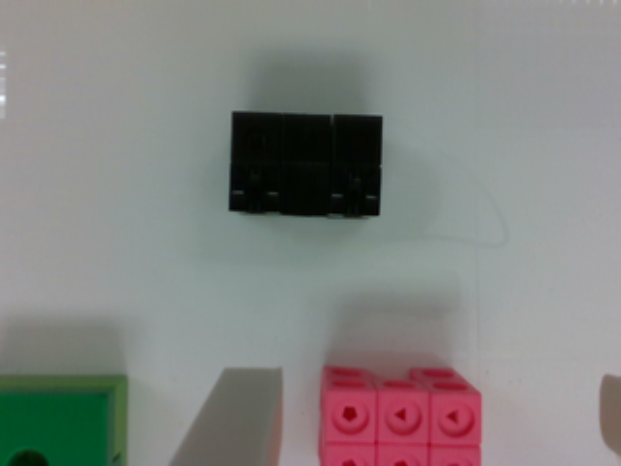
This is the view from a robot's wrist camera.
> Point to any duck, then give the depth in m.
No duck in view, so I can't say.
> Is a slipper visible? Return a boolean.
False
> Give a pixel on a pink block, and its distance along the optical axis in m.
(396, 414), 0.226 m
